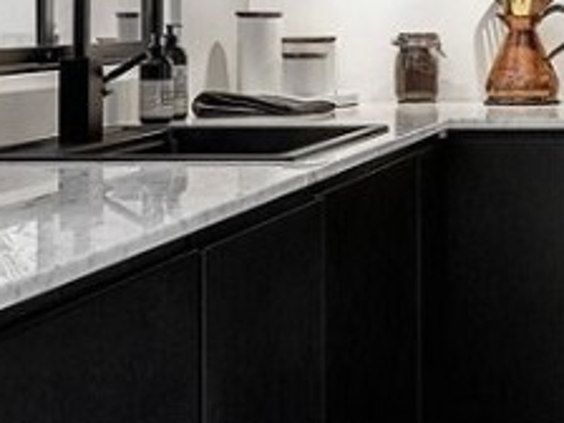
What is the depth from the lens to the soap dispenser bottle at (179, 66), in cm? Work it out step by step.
Edge pixels: (173, 23), (184, 119)
Actual size parallel to the image plane: about 18.0 cm
Apparent size = sqrt((184 - 173)^2 + (119 - 23)^2) = 97 px
Focal length: about 1830 px
Depth = focal length * actual size / apparent size = 1830 * 18.0 / 97 = 339.6 cm
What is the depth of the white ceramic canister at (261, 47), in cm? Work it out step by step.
Edge pixels: (258, 10), (258, 94)
Actual size parallel to the image plane: about 18.9 cm
Apparent size = 94 - 10 = 84 px
Depth = focal length * actual size / apparent size = 1830 * 18.9 / 84 = 411.8 cm
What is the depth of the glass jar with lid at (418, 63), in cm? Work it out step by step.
Edge pixels: (418, 31), (418, 103)
Actual size parallel to the image plane: about 16.5 cm
Apparent size = 103 - 31 = 72 px
Depth = focal length * actual size / apparent size = 1830 * 16.5 / 72 = 419.4 cm
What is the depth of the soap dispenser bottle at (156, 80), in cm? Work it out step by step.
Edge pixels: (157, 37), (156, 123)
Actual size parallel to the image plane: about 15.5 cm
Apparent size = sqrt((157 - 156)^2 + (123 - 37)^2) = 86 px
Depth = focal length * actual size / apparent size = 1830 * 15.5 / 86 = 329.8 cm
